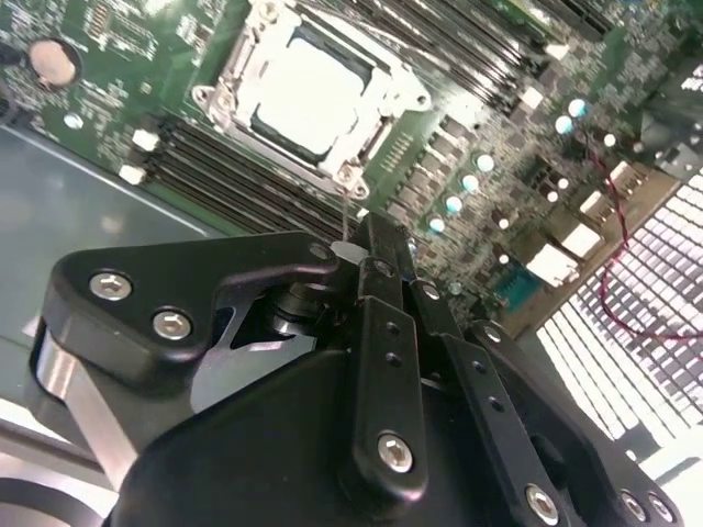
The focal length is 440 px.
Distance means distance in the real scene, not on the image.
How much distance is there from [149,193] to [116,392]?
20.0 cm

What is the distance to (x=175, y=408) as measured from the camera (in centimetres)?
7.0

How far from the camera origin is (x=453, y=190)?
241 mm

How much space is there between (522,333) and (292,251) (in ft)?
0.601

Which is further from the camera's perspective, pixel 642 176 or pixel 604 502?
pixel 642 176

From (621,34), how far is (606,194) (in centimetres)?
7.6

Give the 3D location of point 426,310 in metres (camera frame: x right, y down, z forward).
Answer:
(0.021, 0.014, 0.120)

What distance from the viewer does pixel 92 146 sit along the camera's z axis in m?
0.233

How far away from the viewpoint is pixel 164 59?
0.697 ft

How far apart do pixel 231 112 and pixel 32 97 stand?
104 millimetres

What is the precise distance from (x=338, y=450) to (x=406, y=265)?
86mm

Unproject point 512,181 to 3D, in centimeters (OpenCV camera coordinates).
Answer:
(8.9, -4.3, 23.8)

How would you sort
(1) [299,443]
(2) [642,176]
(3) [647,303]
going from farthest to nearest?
(2) [642,176] → (3) [647,303] → (1) [299,443]

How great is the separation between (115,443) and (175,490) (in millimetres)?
18

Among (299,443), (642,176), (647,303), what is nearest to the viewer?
(299,443)

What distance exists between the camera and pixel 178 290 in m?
0.079

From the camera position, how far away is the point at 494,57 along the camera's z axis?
0.207 meters

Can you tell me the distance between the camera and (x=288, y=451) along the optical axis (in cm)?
6.5

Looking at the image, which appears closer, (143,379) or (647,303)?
(143,379)

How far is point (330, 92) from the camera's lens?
8.31 inches

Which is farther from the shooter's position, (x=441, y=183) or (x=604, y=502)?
(x=441, y=183)

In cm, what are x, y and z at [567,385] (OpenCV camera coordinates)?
(10.2, 5.9, 20.2)

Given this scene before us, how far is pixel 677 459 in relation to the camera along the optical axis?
14.8cm
